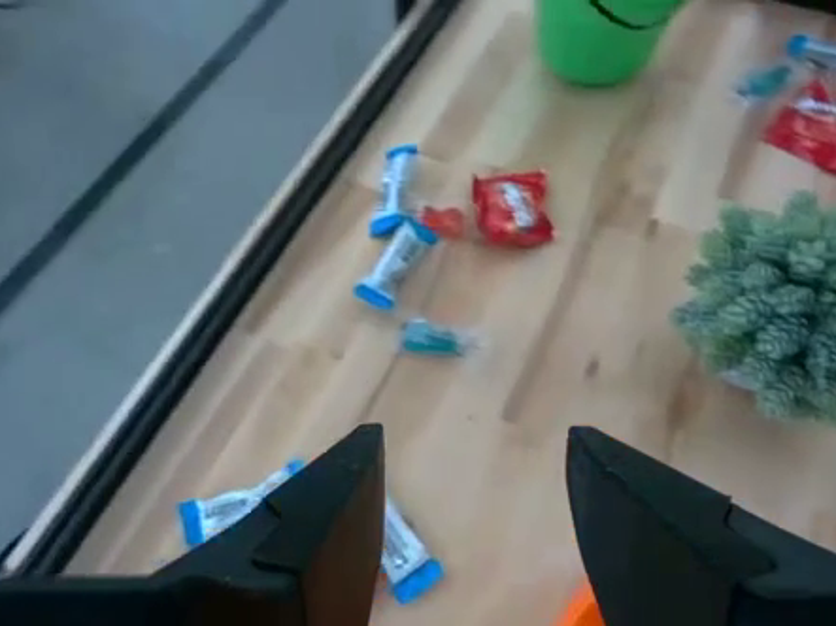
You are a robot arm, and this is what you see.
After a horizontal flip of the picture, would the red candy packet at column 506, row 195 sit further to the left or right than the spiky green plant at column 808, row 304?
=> right
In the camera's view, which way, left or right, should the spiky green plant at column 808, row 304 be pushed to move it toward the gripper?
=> left
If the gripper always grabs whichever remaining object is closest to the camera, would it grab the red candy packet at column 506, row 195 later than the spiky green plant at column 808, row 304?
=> yes
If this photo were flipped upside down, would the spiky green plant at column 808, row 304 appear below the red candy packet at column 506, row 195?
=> no
